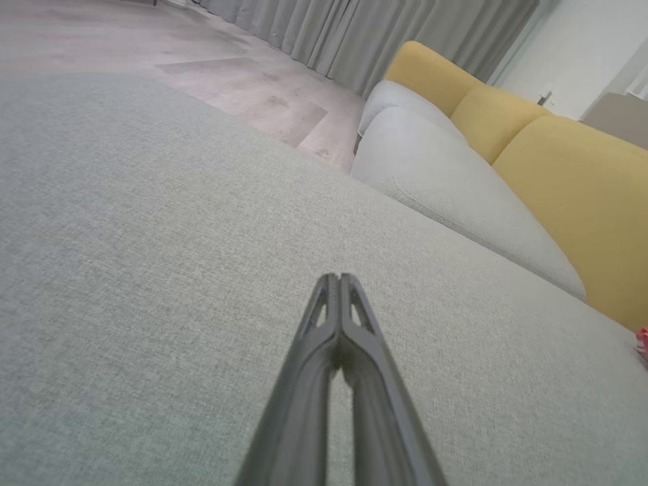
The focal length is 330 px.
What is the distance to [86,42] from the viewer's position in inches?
53.20

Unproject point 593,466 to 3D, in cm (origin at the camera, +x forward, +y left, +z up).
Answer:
(21.4, -19.5, -16.2)

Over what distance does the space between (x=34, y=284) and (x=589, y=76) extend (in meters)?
2.356

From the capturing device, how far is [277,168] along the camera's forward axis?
350 mm

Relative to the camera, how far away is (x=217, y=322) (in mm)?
180

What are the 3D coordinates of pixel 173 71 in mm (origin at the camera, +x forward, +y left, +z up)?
(1540, 689, 783)

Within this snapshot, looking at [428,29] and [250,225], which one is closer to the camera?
[250,225]

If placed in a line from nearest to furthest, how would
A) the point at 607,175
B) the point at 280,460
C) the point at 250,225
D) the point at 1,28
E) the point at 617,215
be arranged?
the point at 280,460 → the point at 250,225 → the point at 617,215 → the point at 607,175 → the point at 1,28

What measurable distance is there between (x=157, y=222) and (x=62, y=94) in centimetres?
19.3

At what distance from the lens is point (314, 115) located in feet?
6.749

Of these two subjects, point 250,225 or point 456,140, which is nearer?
point 250,225

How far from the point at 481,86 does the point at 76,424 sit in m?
2.889

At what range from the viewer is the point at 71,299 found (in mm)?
158

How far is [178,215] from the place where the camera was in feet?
0.748

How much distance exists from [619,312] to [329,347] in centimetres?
89.3

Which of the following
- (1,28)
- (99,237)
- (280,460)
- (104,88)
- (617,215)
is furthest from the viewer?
(1,28)

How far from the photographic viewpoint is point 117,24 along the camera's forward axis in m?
1.706

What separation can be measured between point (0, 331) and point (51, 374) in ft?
0.098

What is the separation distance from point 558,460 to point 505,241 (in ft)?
1.737

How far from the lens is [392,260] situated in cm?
29.9

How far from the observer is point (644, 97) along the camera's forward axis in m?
1.448

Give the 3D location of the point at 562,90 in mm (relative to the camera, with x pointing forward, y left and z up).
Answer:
(1863, -1392, 897)

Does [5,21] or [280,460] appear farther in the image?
[5,21]
